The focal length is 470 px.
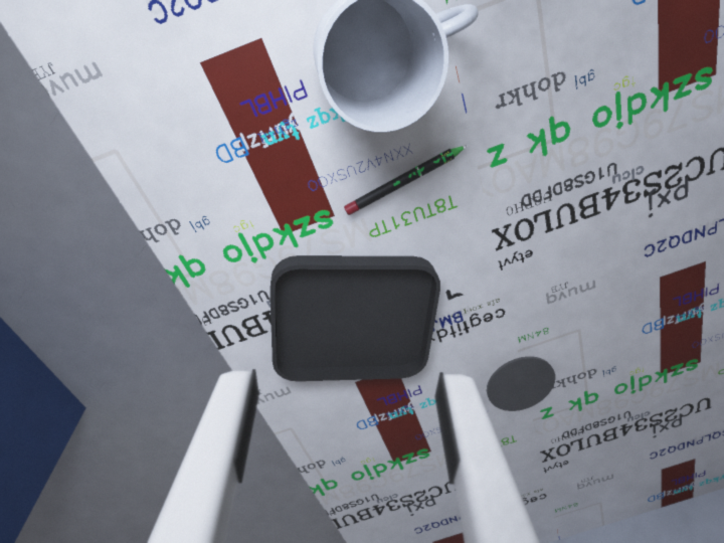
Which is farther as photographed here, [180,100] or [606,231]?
[606,231]

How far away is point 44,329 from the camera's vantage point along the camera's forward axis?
1374 mm

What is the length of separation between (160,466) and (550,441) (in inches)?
59.66

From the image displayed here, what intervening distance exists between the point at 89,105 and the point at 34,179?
3.189 feet

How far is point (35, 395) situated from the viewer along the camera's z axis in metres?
1.356

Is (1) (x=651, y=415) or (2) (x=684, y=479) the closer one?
(1) (x=651, y=415)

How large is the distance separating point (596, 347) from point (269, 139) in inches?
18.81

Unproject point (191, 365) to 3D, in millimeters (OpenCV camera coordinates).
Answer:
(-549, 303, 1501)

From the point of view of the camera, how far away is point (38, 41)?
0.367 m

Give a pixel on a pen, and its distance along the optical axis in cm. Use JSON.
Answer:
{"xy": [402, 180], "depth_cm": 44.8}

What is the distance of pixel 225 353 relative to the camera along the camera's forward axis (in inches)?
21.13

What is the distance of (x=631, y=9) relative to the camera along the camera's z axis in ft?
1.334

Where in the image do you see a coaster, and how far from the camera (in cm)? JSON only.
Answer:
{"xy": [520, 383], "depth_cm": 61.1}

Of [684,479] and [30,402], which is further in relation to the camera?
[30,402]

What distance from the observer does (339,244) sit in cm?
48.6

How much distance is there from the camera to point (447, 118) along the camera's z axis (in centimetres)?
43.4

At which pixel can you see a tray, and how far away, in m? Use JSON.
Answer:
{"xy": [352, 317], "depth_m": 0.529}

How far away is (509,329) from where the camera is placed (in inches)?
22.39

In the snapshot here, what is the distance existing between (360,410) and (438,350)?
133 millimetres

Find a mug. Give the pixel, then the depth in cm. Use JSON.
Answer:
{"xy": [385, 58], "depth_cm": 39.9}

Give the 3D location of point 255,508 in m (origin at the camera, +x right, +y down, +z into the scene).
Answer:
(-0.430, 0.961, 1.890)
